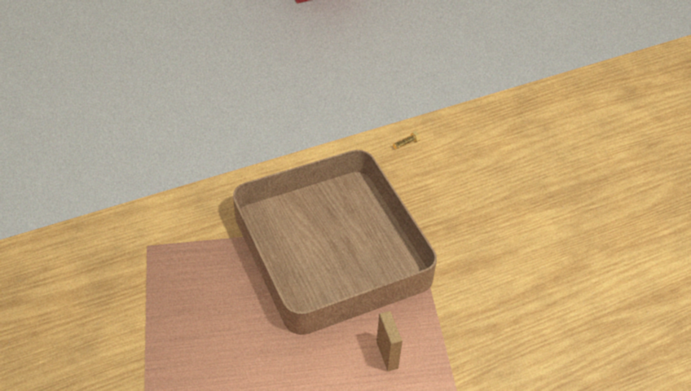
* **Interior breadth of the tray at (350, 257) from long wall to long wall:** 167 millimeters
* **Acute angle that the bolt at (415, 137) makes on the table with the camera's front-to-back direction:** 55°
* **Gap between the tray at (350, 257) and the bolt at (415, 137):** 55 millimeters
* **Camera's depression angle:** 48°
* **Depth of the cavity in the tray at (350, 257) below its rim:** 36 millimeters
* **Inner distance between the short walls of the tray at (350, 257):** 185 millimeters
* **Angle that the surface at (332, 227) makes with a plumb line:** 90°
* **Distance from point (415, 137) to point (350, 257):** 201 millimeters
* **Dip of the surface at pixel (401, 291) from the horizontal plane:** 90°
